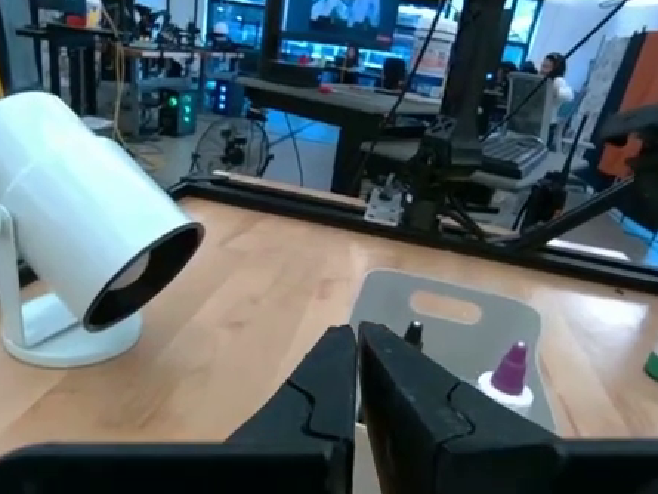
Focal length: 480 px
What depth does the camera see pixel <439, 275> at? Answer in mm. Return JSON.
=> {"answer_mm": 623}
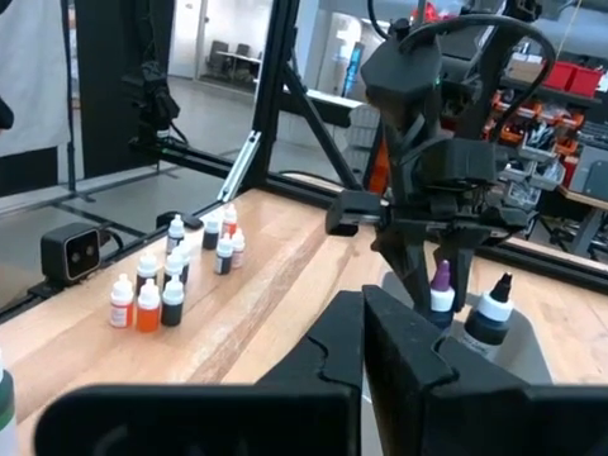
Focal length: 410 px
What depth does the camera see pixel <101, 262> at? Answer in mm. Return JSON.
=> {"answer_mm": 455}
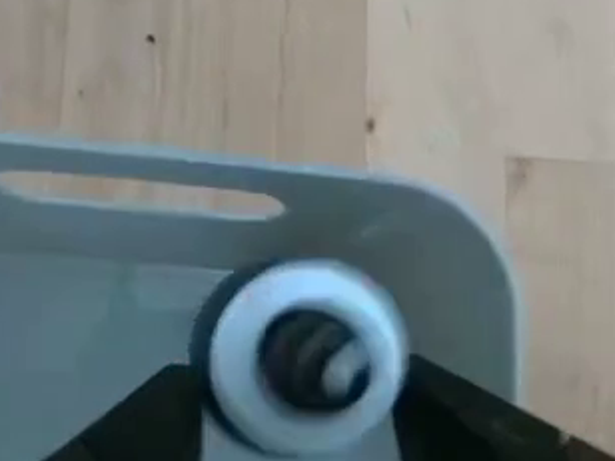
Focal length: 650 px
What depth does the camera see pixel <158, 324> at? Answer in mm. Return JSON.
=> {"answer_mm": 175}
